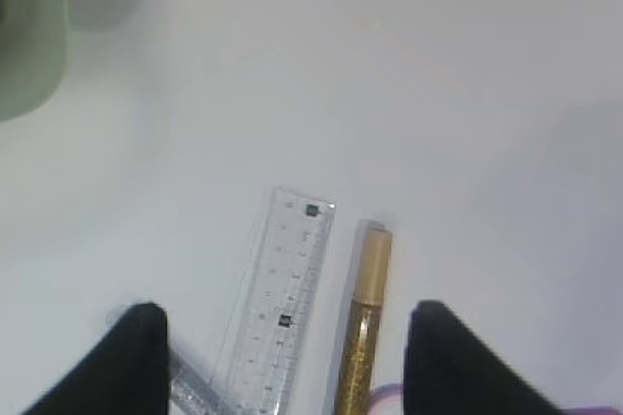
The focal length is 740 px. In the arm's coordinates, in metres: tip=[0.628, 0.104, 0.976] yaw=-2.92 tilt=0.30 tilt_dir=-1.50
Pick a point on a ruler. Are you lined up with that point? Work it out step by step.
Ruler: at (289, 262)
Spot straight below the gripper: (261, 195)
Offset right in the image ≈ 0.013 m
Offset up in the image ≈ -0.031 m
Image right, in the arm's axes = (cos(yaw), sin(yaw)) = (cos(-2.92), sin(-2.92)) = (-0.976, -0.220)
Image up, in the arm's axes = (-sin(yaw), cos(yaw)) = (0.220, -0.976)
Move = offset right × image right + offset up × image up = 0.013 × (-0.976, -0.220) + (-0.031) × (0.220, -0.976) = (-0.020, 0.027) m
New position = tip + move = (0.628, 0.104) + (-0.020, 0.027) = (0.608, 0.131) m
Length of the move = √((-0.020)² + 0.027²) = 0.034 m
Lined up (within 0.02 m)? 0.034 ≥ 0.02, so no
